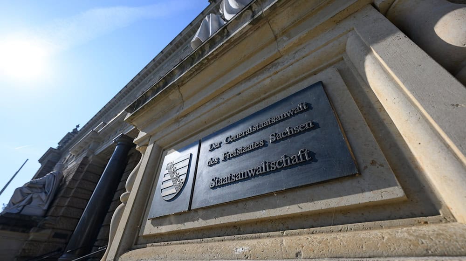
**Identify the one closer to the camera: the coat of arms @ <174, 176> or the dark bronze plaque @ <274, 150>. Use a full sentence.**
From the camera's viewpoint, the closer of the coat of arms @ <174, 176> and the dark bronze plaque @ <274, 150> is the dark bronze plaque.

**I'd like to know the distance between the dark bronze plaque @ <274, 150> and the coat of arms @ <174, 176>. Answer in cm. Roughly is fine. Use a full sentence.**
The vector from the dark bronze plaque @ <274, 150> to the coat of arms @ <174, 176> has a length of 63 centimetres.

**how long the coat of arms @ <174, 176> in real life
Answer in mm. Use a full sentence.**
A ruler laid along the coat of arms @ <174, 176> would read about 301 millimetres.

